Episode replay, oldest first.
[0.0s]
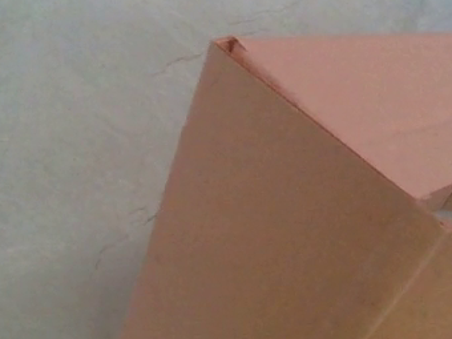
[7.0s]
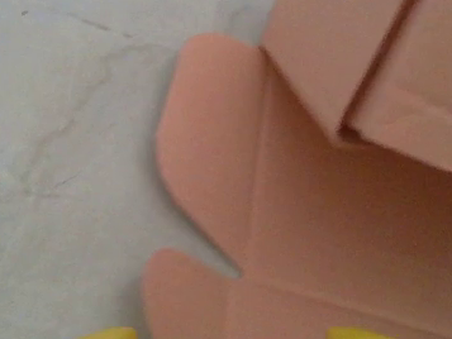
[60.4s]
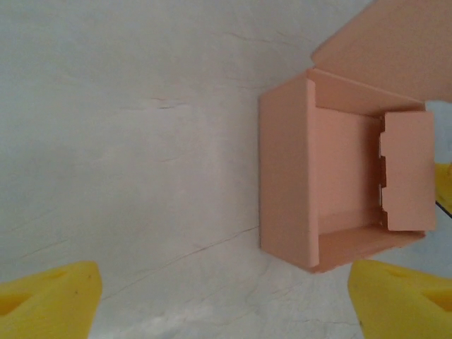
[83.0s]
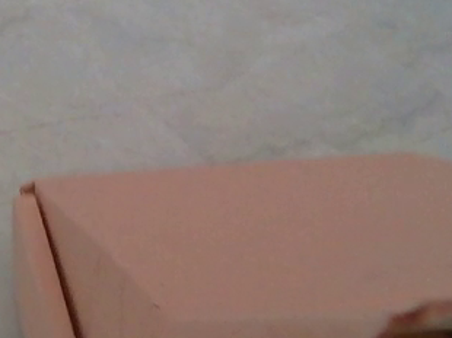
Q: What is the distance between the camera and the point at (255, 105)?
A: 26.6 cm
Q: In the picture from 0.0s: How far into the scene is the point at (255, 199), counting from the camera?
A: 8.3 cm
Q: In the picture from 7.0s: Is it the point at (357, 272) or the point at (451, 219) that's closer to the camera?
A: The point at (357, 272)
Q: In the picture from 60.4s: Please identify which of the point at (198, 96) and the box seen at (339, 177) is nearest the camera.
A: The point at (198, 96)
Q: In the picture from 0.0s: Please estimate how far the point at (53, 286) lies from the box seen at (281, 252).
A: 8.3 cm
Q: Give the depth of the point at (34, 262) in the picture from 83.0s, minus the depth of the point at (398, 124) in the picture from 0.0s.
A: 4.8 cm
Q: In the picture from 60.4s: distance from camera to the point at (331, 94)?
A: 18.5 cm
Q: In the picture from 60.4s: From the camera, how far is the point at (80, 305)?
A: 8.2 cm
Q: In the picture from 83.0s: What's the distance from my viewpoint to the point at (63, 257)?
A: 13.1 cm
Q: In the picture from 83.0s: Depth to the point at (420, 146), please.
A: 29.0 cm
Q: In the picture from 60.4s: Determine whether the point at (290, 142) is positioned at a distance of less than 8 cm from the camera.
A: No
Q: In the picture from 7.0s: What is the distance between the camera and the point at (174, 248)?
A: 14.6 cm
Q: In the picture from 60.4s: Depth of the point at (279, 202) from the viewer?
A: 16.2 cm
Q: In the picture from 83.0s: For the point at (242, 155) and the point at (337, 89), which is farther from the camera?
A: The point at (337, 89)
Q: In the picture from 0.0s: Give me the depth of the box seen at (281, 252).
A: 8.1 cm
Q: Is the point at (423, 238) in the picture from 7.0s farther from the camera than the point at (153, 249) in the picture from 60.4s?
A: Yes
